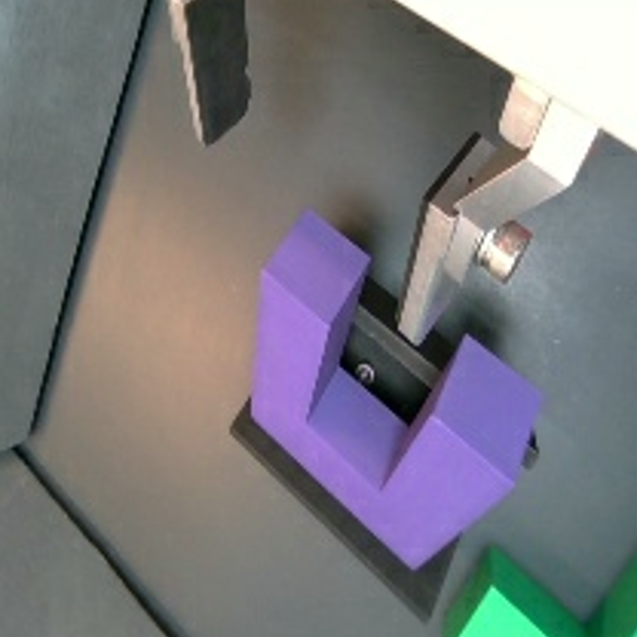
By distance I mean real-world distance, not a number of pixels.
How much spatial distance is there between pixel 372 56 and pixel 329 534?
20.1cm

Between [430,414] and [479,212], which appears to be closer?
[479,212]

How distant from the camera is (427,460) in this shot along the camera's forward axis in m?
0.176

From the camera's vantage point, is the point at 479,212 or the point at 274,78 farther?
the point at 274,78

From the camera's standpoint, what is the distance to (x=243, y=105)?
167mm

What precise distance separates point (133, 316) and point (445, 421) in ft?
0.735

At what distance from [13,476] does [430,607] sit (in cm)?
30.9

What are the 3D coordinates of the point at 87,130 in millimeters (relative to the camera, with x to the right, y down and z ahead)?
(-143, -88, 284)

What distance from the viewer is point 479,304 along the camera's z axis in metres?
0.241

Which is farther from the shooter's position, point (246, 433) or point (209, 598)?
point (209, 598)

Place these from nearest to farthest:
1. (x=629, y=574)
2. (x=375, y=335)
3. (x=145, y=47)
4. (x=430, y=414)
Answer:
(x=430, y=414), (x=375, y=335), (x=629, y=574), (x=145, y=47)

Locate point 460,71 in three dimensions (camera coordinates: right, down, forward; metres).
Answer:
(0.068, -0.088, 0.230)

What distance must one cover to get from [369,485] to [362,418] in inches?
0.93

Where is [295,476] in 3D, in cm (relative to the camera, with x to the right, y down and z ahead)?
(-1.2, 6.1, 24.7)

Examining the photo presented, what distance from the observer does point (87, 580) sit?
33.1 centimetres

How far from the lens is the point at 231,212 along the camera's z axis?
278 millimetres

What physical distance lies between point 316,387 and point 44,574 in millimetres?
260

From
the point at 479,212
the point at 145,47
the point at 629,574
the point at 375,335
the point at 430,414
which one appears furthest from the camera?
the point at 145,47

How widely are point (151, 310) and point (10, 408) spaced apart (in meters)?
0.130

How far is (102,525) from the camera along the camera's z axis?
0.342 metres

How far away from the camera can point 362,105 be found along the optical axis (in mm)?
246

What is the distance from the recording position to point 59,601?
324mm

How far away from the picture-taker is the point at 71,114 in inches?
10.93
